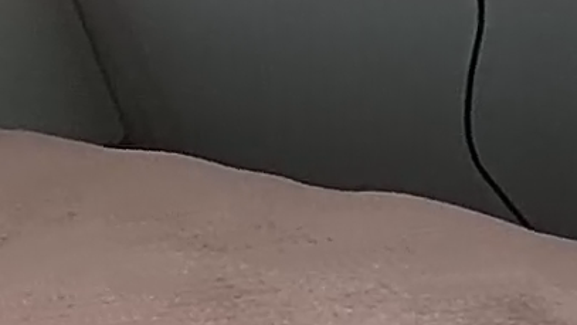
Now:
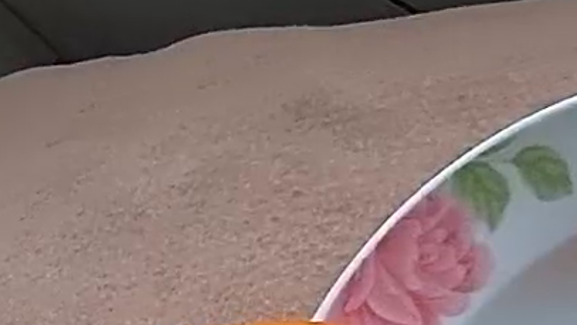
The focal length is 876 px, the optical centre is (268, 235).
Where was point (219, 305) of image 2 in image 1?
out of view
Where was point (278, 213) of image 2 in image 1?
out of view
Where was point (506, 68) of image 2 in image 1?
out of view
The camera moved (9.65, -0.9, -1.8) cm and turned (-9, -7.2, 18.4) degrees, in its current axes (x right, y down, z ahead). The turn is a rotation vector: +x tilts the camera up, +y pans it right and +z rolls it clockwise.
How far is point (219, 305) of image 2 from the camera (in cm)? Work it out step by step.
Match in image 1: out of view, so can't triangulate
Depth by eye ≈ 25.0 cm
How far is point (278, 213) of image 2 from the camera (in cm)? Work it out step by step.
Match in image 1: out of view, so can't triangulate
Depth by eye ≈ 25.5 cm
